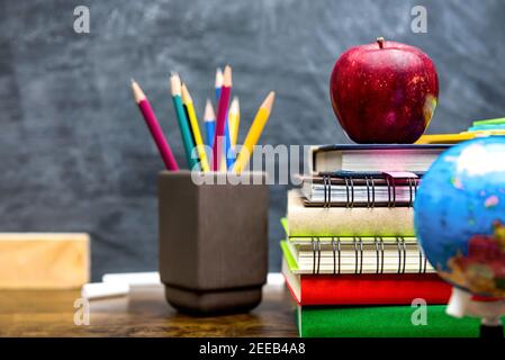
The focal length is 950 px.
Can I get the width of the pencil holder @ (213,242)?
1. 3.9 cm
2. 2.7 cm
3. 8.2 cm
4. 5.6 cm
3. 8.2 cm
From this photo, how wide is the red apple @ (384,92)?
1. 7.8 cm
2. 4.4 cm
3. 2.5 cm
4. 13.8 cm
1. 7.8 cm
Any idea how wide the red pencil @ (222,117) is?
0.7 cm
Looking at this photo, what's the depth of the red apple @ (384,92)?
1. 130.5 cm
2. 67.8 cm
2. 67.8 cm
